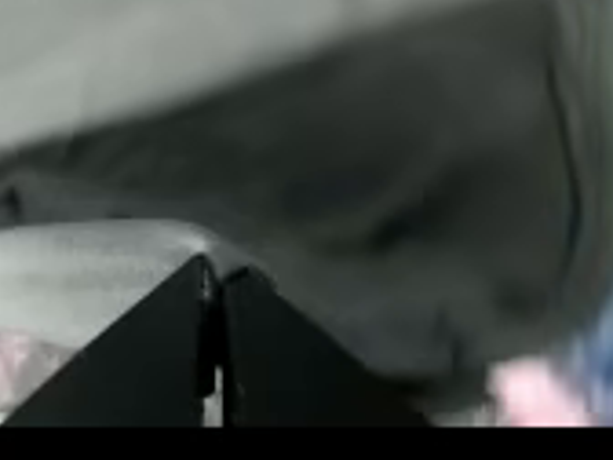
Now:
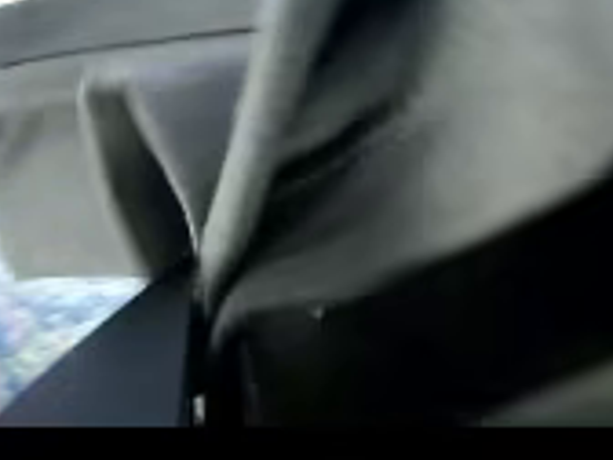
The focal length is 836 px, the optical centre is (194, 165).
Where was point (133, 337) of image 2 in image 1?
on the gripper
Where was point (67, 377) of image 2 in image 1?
on the gripper
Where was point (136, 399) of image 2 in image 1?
on the gripper
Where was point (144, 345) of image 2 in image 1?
on the gripper
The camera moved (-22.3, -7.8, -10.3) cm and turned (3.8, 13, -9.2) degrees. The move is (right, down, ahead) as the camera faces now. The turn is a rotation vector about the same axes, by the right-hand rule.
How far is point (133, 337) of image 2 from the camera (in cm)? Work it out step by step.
Same point in image 1: it moves with the camera, so can't triangulate
Depth by eye ≈ 12.5 cm
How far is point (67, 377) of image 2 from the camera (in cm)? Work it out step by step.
Same point in image 1: it moves with the camera, so can't triangulate
Depth by eye ≈ 11.5 cm
